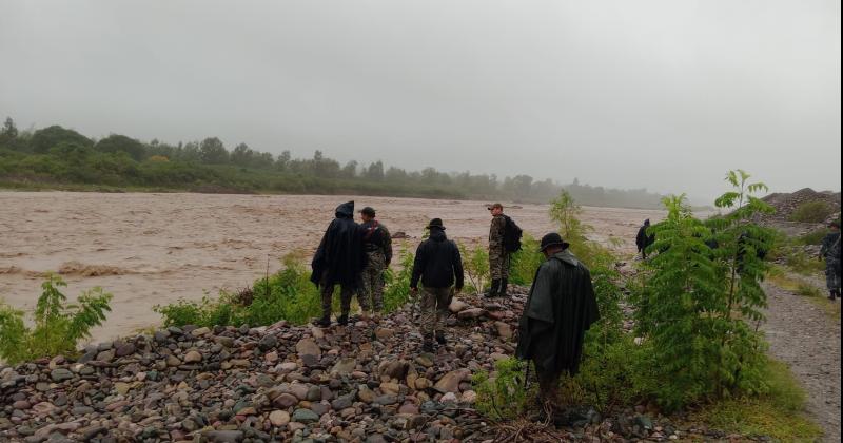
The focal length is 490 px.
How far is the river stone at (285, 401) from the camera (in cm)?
566.8
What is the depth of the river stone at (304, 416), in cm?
541.8
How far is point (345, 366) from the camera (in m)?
6.545
